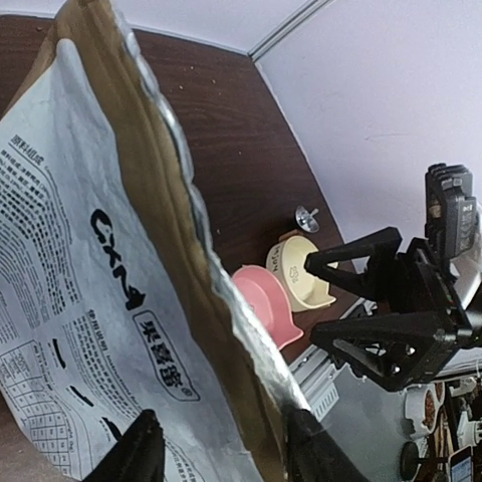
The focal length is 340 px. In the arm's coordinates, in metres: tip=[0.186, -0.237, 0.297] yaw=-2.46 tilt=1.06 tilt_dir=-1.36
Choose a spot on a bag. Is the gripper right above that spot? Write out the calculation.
Bag: at (63, 261)
Going straight down, the gripper lands at: (111, 412)
Gap right in the picture ~ -0.041 m
Gap up in the picture ~ 0.070 m
Picture right, in the arm's axes = (cos(yaw), sin(yaw)) = (cos(-2.46), sin(-2.46)) = (-0.777, -0.630)
Picture up, in the arm's axes = (-sin(yaw), cos(yaw)) = (0.630, -0.777)
Move = gap right * picture right + gap up * picture up = -0.041 * (-0.777, -0.630) + 0.070 * (0.630, -0.777) = (0.076, -0.029) m
New position = tip + move = (0.186, -0.237) + (0.076, -0.029) = (0.262, -0.266) m
Distance to move = sqrt(0.076**2 + (-0.029)**2) = 0.081 m
Lined up (within 0.02 m)? 0.081 >= 0.02, so no
